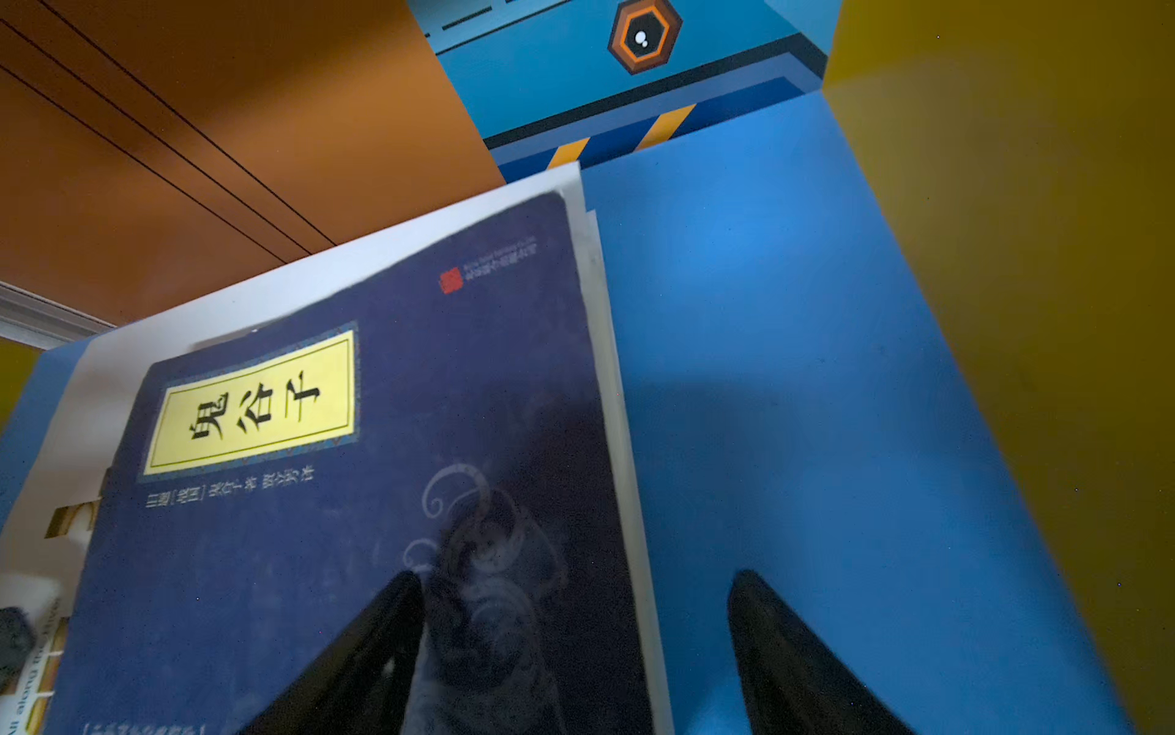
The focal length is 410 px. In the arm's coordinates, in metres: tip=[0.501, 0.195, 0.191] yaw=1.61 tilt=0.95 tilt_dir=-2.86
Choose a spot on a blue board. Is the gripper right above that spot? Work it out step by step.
Blue board: pixel (822, 470)
Where the gripper would land: (569, 592)
Offset right in the picture ≈ 0.064 m
Offset up in the picture ≈ 0.028 m
Picture right, in the arm's axes = (cos(yaw), sin(yaw)) = (cos(1.61), sin(1.61)) = (-0.039, 0.999)
Picture up, in the arm's axes = (-sin(yaw), cos(yaw)) = (-0.999, -0.039)
Move = offset right × picture right + offset up × picture up = 0.064 × (-0.039, 0.999) + 0.028 × (-0.999, -0.039) = (-0.030, 0.063) m
Target = tip + move = (0.501, 0.195) + (-0.030, 0.063) = (0.471, 0.258) m
Length of the move = √((-0.030)² + 0.063²) = 0.070 m
Lined up (within 0.02 m)? 0.070 ≥ 0.02, so no
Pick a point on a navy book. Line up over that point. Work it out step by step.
Navy book: pixel (365, 442)
Where the gripper would land: (569, 592)
Offset right in the picture ≈ -0.059 m
Offset up in the picture ≈ 0.035 m
Picture right, in the arm's axes = (cos(yaw), sin(yaw)) = (cos(1.61), sin(1.61)) = (-0.039, 0.999)
Picture up, in the arm's axes = (-sin(yaw), cos(yaw)) = (-0.999, -0.039)
Move = offset right × picture right + offset up × picture up = -0.059 × (-0.039, 0.999) + 0.035 × (-0.999, -0.039) = (-0.033, -0.060) m
Target = tip + move = (0.501, 0.195) + (-0.033, -0.060) = (0.468, 0.135) m
Length of the move = √((-0.033)² + (-0.060)²) = 0.068 m
Lined up already (within 0.02 m)? 0.068 ≥ 0.02, so no
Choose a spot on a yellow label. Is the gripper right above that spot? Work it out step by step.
Yellow label: pixel (279, 404)
Where the gripper would land: (569, 592)
Offset right in the picture ≈ -0.097 m
Offset up in the picture ≈ 0.050 m
Picture right, in the arm's axes = (cos(yaw), sin(yaw)) = (cos(1.61), sin(1.61)) = (-0.039, 0.999)
Picture up, in the arm's axes = (-sin(yaw), cos(yaw)) = (-0.999, -0.039)
Move = offset right × picture right + offset up × picture up = -0.097 × (-0.039, 0.999) + 0.050 × (-0.999, -0.039) = (-0.046, -0.099) m
Target = tip + move = (0.501, 0.195) + (-0.046, -0.099) = (0.455, 0.096) m
Length of the move = √((-0.046)² + (-0.099)²) = 0.109 m
Lined up (within 0.02 m)? 0.109 ≥ 0.02, so no
